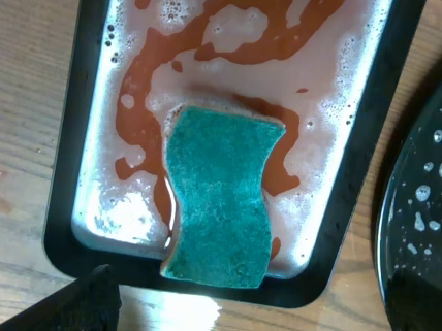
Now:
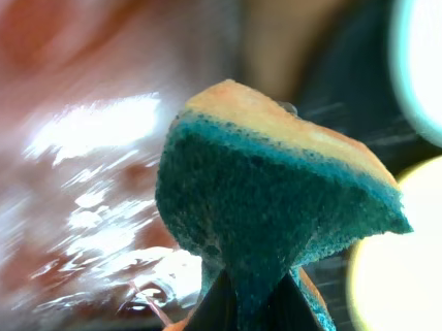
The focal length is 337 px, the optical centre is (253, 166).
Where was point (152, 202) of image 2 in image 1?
[292, 156]
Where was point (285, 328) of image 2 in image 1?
on the gripper
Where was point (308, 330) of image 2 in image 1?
on the gripper
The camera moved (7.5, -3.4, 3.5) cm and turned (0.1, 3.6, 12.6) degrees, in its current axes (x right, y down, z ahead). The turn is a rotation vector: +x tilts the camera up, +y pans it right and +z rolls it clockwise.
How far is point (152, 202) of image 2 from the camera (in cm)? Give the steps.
In image 1: (292, 156)
Lens distortion: small
With the camera's turn undone = (292, 156) rotated by (-0.1, -3.6, -12.6) degrees = (268, 151)
Parallax in x = 268 - 152 = 116 px
Pixels from centre = 268 - 253 = 15 px
Depth = (focal length × move right - pixels from centre × move ahead) / parallax = (337 × 7.5 - 15 × 3.5) / 116 = (2527.5 - 52.5) / 116 = 2475 / 116 = 21.3 cm
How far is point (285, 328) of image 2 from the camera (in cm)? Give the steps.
In image 1: it moves with the camera, so can't triangulate
Depth by eye ≈ 6.2 cm
